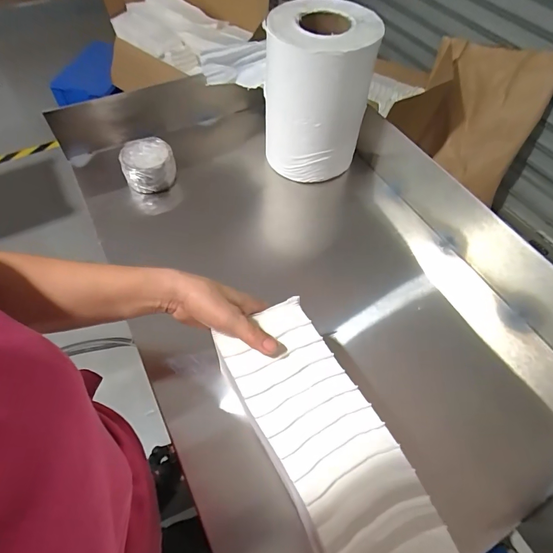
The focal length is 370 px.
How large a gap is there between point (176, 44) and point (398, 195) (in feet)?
4.699

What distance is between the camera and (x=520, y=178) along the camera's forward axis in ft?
5.351

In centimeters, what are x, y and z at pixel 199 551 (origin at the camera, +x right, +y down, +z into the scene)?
(-21.5, 76.8, 103.9)

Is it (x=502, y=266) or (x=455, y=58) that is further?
(x=455, y=58)

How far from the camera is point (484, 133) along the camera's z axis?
56.26 inches

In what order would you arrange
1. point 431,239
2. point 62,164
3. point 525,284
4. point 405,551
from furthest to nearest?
point 62,164
point 431,239
point 525,284
point 405,551

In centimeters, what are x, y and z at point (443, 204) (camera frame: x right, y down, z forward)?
(26.5, -11.5, 58.6)

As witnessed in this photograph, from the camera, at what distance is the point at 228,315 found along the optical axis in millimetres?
364

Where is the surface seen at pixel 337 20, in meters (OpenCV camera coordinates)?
(0.086, -0.362, 0.516)

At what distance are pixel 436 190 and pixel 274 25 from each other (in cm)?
34.6

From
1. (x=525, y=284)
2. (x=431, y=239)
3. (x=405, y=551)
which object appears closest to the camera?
(x=405, y=551)

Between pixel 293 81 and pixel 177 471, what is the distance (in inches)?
43.93

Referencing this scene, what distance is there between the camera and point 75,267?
0.370 metres

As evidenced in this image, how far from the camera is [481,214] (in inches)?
20.56

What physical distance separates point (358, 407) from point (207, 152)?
2.061ft

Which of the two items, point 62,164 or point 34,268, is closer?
point 34,268

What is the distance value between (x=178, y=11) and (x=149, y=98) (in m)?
1.368

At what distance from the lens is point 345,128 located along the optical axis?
580 mm

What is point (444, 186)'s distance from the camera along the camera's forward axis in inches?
22.40

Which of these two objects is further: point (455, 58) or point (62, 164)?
point (62, 164)

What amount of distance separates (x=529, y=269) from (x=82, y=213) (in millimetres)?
1810

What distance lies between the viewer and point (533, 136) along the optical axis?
148.5cm

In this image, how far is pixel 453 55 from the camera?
1.534 meters
